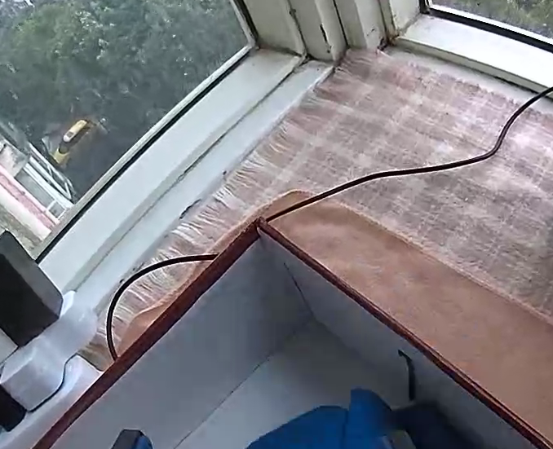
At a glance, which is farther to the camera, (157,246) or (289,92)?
(289,92)

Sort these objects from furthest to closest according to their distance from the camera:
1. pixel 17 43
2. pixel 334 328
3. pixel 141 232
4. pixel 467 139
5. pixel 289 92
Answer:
pixel 289 92, pixel 141 232, pixel 467 139, pixel 17 43, pixel 334 328

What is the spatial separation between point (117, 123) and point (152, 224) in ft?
0.303

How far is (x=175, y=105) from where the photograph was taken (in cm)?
43.7

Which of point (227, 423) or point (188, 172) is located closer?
point (227, 423)

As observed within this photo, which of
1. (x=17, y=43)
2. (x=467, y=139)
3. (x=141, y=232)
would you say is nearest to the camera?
(x=17, y=43)

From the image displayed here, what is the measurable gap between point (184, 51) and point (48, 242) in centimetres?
19.9

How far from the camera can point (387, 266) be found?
31.7 centimetres

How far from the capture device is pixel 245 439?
0.277 meters

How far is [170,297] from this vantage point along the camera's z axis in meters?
0.345

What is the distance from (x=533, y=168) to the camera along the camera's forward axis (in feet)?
1.083

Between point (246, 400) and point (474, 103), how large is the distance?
0.287m

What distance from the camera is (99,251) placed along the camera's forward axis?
15.04 inches

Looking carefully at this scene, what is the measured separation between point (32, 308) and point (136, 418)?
4.47 inches

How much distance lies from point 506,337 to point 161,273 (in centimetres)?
24.4

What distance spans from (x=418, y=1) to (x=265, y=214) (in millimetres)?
252

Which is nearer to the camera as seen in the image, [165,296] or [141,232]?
[165,296]

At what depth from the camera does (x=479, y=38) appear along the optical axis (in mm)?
398

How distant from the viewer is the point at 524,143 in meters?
0.345

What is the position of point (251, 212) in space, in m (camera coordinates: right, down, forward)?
(-0.019, -0.009, 0.384)

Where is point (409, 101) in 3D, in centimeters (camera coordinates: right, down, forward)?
(10.9, -10.5, 40.3)

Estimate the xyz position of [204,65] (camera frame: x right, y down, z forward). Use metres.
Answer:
(-0.063, -0.145, 0.438)

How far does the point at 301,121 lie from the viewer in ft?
1.402
